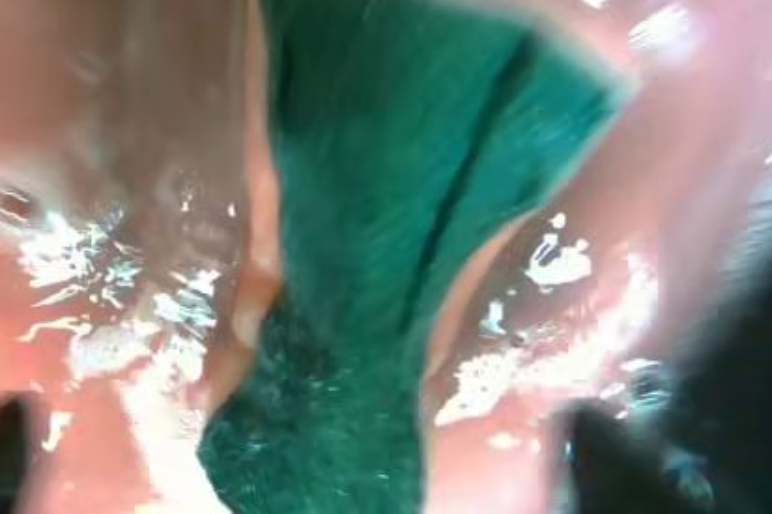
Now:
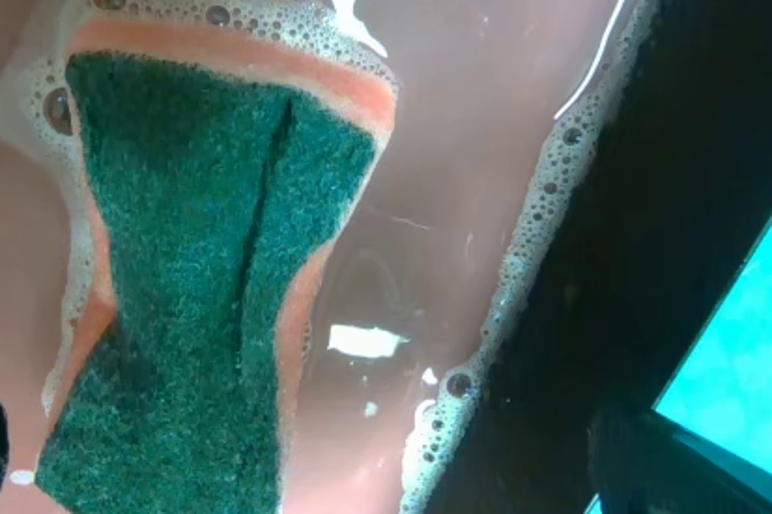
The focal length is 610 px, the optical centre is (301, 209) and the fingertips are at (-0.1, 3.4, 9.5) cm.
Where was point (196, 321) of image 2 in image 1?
[385, 298]
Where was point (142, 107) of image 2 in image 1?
[354, 30]
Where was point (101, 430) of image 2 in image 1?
[264, 411]
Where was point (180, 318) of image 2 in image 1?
[368, 293]
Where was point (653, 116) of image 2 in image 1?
out of view
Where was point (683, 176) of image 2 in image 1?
out of view
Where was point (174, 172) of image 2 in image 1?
[384, 114]
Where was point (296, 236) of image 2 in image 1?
[502, 202]
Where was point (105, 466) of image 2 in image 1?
[259, 453]
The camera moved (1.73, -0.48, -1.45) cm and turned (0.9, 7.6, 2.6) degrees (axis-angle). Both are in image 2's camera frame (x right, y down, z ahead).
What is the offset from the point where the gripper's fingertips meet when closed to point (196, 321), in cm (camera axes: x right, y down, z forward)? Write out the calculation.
Match in image 1: (385, 298)
Lens distortion: small
Corrected for the turn = (385, 298) rotated by (-0.9, -7.6, -2.6) degrees = (308, 305)
Shift in x = 308 - 196 = 112 px
Pixels from centre = 308 - 301 = 7 px
Depth = (focal length * move right - pixels from centre * move ahead) / shift = (610 * 1.73 - 7 * (-1.45)) / 112 = (1055.3 - (-10.15)) / 112 = 1065.45 / 112 = 9.5 cm
Right of the camera = (x - centre x) * depth / focal length = (196 - 301) * 9.5 / 610 = -1.6 cm
Down from the camera = (y - centre y) * depth / focal length = (321 - 209) * 9.5 / 610 = 1.7 cm
From the fingertips = (right, down, depth) - fingertips = (-1.6, 1.7, 9.5) - (-0.1, 3.4, 9.5) = (-1.5, -1.7, 0.0) cm
Is that point where the fingertips would close? maybe
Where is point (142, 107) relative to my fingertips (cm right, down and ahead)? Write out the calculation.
Match in image 1: (354, 30)
Lens distortion: small
Corrected for the turn = (354, 30) rotated by (-0.9, -7.6, -2.6) degrees = (265, 40)
Shift in x = 265 - 142 = 123 px
Pixels from centre = 265 - 301 = -36 px
Depth = (focal length * move right - pixels from centre * move ahead) / shift = (610 * 1.73 - (-36) * (-1.45)) / 123 = (1055.3 - 52.2) / 123 = 1003.1 / 123 = 8.2 cm
Right of the camera = (x - centre x) * depth / focal length = (142 - 301) * 8.2 / 610 = -2.1 cm
Down from the camera = (y - centre y) * depth / focal length = (107 - 209) * 8.2 / 610 = -1.4 cm
From the fingertips = (right, down, depth) - fingertips = (-2.1, -1.4, 8.2) - (-0.1, 3.4, 9.5) = (-2.0, -4.8, -1.3) cm
Is that point where the fingertips would close? no
